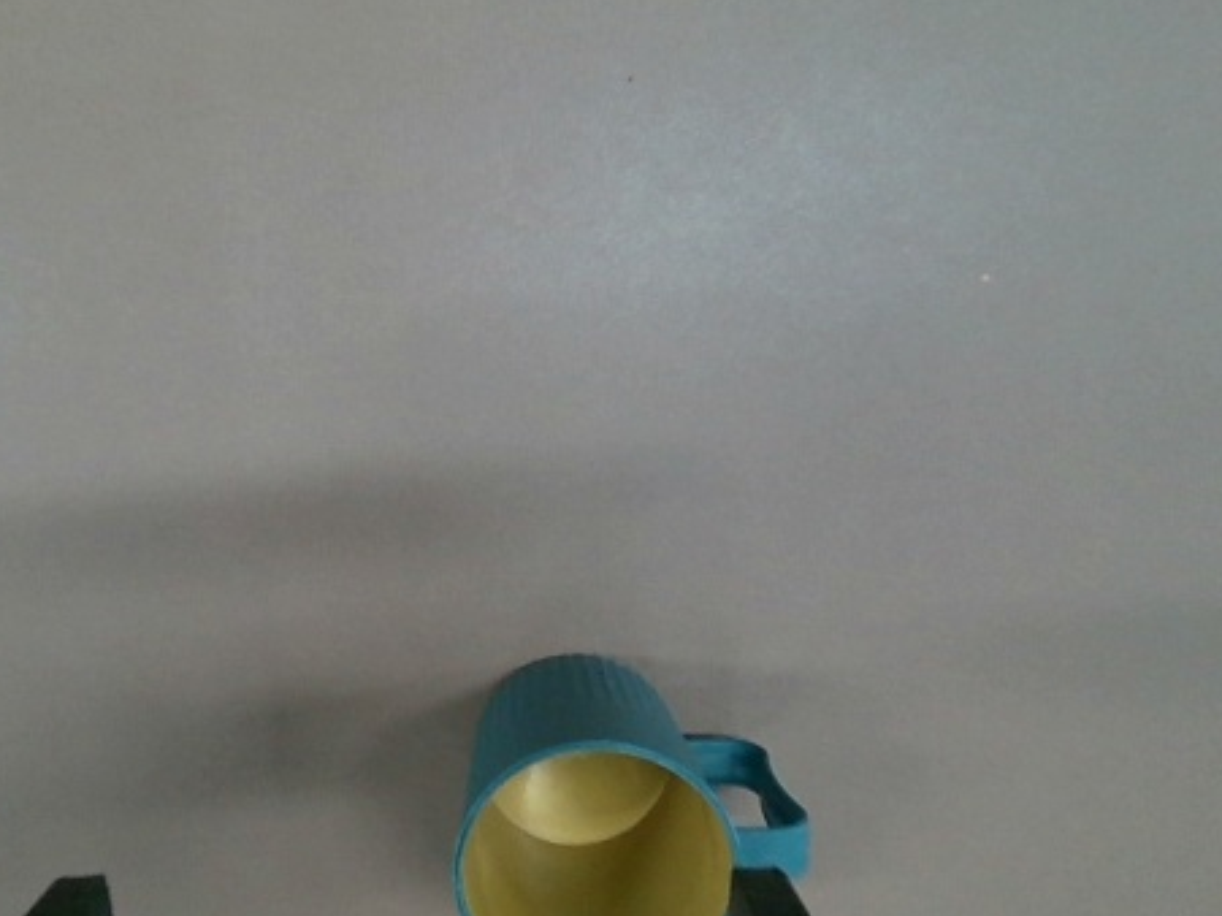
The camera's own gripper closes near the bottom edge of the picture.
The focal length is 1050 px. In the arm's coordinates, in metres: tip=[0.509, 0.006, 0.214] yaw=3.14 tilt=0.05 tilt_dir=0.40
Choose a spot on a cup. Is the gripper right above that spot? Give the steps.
Cup: pixel (594, 860)
Where the gripper would land: (482, 593)
Gap right in the picture ≈ 0.039 m
Gap up in the picture ≈ -0.092 m
Picture right, in the arm's axes = (cos(yaw), sin(yaw)) = (cos(3.14), sin(3.14)) = (-1.000, 0.002)
Picture up, in the arm's axes = (-sin(yaw), cos(yaw)) = (-0.002, -1.000)
Move = gap right × picture right + gap up × picture up = 0.039 × (-1.000, 0.002) + (-0.092) × (-0.002, -1.000) = (-0.039, 0.092) m
Target = tip + move = (0.509, 0.006) + (-0.039, 0.092) = (0.470, 0.098) m
Length of the move = √((-0.039)² + 0.092²) = 0.100 m
Lined up (within 0.02 m)? 0.100 ≥ 0.02, so no
